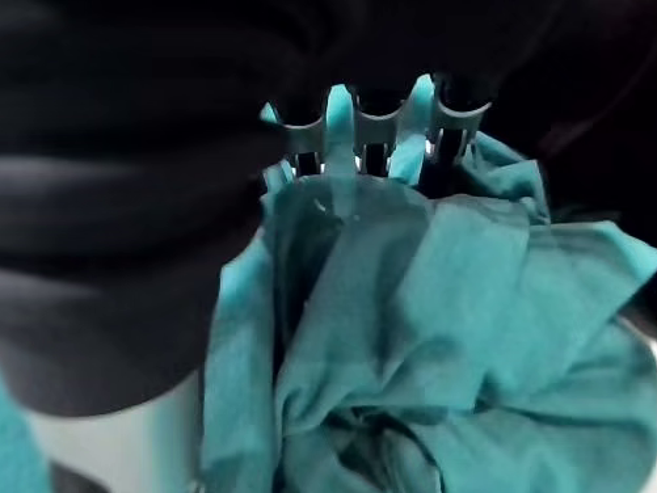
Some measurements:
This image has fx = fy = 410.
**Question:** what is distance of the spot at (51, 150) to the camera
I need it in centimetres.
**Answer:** 4.5 cm.

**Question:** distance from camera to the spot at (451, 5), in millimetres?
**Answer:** 69 mm.

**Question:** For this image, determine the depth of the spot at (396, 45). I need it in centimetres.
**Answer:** 7.4 cm.

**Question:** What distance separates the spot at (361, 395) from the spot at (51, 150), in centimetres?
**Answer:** 9.3 cm.

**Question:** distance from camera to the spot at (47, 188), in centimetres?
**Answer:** 4.5 cm.

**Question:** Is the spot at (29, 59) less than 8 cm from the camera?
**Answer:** Yes.

